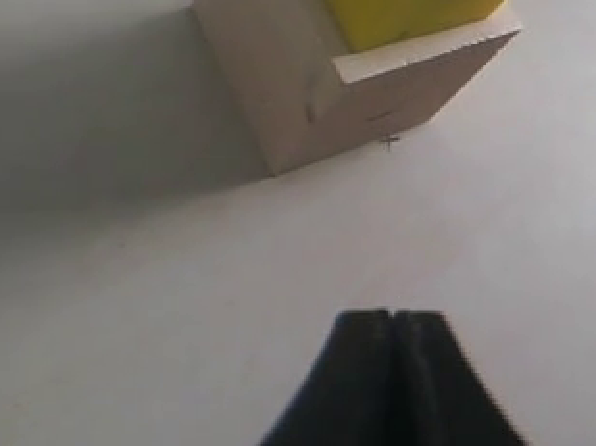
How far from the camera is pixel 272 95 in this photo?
345 millimetres

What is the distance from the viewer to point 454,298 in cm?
37.7

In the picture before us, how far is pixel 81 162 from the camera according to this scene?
349 mm

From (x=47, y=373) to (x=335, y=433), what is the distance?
251 mm

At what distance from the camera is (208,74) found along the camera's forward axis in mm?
376

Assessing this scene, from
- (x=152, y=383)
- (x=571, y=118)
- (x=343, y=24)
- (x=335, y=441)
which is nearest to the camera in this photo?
(x=335, y=441)

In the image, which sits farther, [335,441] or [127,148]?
[127,148]

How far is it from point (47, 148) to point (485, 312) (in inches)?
7.02

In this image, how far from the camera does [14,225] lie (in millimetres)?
335

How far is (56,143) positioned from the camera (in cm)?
34.8

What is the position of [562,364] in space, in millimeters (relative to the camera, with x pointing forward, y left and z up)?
(383, -107, -57)

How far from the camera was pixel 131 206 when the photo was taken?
0.349m

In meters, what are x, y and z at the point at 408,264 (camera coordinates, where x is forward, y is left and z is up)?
(0.376, -0.044, -0.016)

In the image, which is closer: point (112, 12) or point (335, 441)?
point (335, 441)

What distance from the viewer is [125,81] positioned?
0.364 metres

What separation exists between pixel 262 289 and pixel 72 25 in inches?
4.86

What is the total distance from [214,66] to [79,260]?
0.094 m

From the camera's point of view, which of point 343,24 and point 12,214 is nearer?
point 343,24

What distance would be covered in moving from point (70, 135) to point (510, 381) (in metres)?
0.191

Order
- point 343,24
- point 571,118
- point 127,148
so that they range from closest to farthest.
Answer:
point 343,24 → point 127,148 → point 571,118

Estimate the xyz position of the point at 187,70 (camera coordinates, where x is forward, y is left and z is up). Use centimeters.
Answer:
(37.4, 4.3, 6.0)

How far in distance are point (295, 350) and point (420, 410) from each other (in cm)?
26.0

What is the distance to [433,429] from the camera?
0.292 ft
